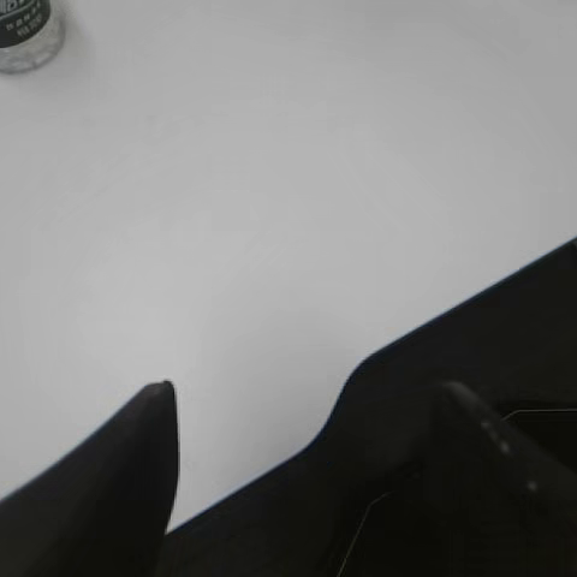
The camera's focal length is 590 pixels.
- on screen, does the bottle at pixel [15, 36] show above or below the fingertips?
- Above.
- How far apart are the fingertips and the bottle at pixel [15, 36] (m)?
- ~0.337 m.
